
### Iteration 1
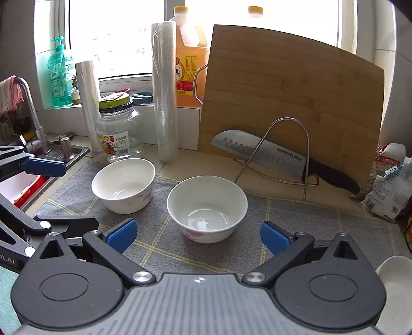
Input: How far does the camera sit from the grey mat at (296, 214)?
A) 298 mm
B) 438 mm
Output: A)
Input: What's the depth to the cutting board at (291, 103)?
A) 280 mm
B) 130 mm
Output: A)
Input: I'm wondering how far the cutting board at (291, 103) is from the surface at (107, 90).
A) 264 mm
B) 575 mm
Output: B)
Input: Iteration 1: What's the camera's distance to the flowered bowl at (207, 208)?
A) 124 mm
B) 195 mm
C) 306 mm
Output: C)
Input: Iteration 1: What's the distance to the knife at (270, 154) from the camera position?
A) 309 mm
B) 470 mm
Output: A)

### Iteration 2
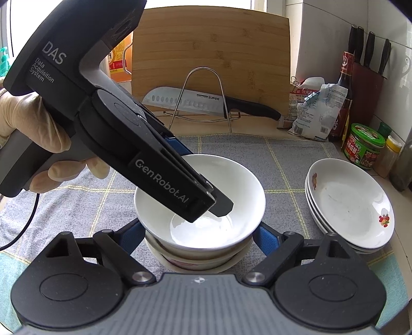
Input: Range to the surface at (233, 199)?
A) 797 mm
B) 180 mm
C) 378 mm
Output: B)
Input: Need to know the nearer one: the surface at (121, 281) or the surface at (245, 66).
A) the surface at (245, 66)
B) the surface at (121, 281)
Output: B)
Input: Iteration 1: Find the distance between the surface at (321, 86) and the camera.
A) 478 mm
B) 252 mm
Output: B)
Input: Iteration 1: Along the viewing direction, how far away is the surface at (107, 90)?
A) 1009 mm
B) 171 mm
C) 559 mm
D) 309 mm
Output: C)

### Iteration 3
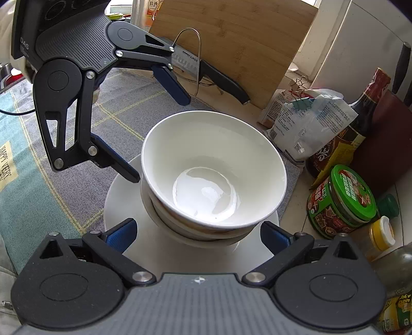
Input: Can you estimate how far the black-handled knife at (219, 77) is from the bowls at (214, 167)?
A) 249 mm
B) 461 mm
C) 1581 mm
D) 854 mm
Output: A)
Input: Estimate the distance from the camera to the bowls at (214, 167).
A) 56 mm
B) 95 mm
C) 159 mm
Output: C)
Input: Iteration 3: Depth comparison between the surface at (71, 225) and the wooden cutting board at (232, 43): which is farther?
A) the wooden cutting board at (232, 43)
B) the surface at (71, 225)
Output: A)
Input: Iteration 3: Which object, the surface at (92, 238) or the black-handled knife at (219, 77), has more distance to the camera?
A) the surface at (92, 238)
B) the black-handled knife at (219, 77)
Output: B)
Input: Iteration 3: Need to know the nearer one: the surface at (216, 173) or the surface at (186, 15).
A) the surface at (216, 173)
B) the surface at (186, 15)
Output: A)
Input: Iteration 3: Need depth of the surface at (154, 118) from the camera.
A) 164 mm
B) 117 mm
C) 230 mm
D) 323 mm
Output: D)
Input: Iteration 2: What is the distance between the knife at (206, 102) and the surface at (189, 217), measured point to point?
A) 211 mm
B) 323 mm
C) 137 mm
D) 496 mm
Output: B)
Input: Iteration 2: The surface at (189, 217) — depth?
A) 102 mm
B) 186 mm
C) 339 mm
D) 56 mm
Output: A)
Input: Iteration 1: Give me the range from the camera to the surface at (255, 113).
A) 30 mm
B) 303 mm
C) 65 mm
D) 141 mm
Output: B)
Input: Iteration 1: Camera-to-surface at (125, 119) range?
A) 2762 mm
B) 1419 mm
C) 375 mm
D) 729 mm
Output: C)
